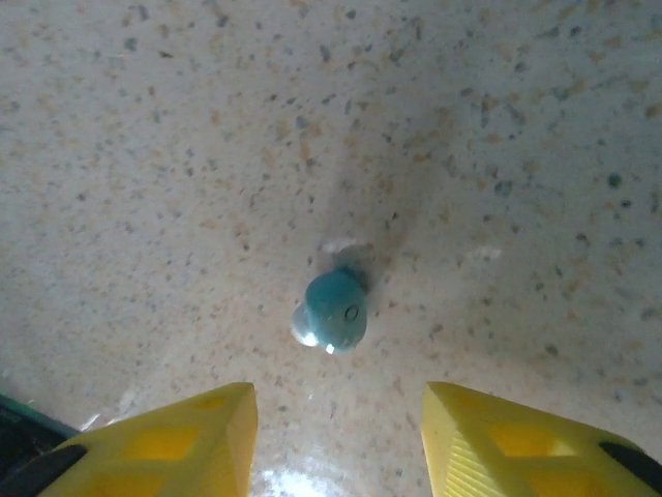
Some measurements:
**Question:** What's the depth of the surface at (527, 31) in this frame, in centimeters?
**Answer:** Roughly 6.4 centimeters from the viewpoint.

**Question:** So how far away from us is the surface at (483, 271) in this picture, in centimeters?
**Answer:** 8.8 centimeters.

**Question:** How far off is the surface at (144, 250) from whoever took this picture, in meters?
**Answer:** It's about 0.147 meters away.

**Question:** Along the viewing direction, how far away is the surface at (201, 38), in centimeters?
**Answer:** About 9.3 centimeters from the camera.

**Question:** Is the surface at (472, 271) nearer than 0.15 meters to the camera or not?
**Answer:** yes

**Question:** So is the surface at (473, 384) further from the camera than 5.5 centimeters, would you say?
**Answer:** yes

